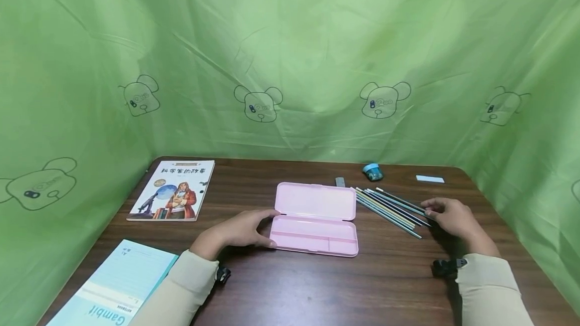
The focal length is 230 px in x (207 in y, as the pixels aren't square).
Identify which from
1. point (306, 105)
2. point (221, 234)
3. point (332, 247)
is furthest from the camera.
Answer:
point (306, 105)

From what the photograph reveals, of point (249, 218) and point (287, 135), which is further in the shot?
point (287, 135)

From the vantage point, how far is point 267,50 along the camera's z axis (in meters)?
0.499

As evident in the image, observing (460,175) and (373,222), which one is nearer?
(373,222)

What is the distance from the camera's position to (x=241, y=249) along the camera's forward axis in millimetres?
527

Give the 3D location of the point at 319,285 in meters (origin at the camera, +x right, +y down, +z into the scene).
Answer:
(0.061, 0.278, 0.481)

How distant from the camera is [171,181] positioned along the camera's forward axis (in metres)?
0.666

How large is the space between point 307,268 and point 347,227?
0.454ft

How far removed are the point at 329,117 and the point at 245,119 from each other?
8.91 inches

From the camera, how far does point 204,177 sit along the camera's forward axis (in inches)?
26.57

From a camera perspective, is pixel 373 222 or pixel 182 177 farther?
pixel 182 177

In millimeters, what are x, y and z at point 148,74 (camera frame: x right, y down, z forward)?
(-347, -239, 555)

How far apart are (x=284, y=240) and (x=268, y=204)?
12.3 centimetres

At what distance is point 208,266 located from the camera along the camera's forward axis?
400 millimetres

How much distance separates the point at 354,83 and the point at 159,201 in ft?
1.967

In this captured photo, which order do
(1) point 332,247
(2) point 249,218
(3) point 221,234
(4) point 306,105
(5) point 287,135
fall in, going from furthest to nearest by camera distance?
1. (5) point 287,135
2. (4) point 306,105
3. (1) point 332,247
4. (2) point 249,218
5. (3) point 221,234

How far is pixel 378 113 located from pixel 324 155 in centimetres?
21.1

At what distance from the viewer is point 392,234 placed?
0.571 metres

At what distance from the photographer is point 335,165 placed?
760mm

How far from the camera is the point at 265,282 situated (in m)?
0.481

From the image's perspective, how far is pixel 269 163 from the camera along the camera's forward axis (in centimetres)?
75.5

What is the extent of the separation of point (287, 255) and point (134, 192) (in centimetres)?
46.4

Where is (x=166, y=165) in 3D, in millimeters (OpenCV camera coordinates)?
(-387, 7, 716)
